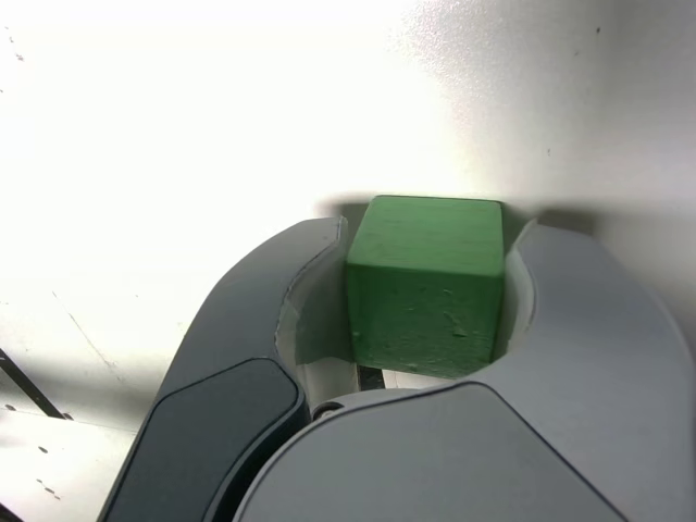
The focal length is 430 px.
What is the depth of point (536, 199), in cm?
12.8
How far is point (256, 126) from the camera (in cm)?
13.9
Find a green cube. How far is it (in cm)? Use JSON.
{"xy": [424, 271], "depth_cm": 10.3}
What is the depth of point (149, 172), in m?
0.163
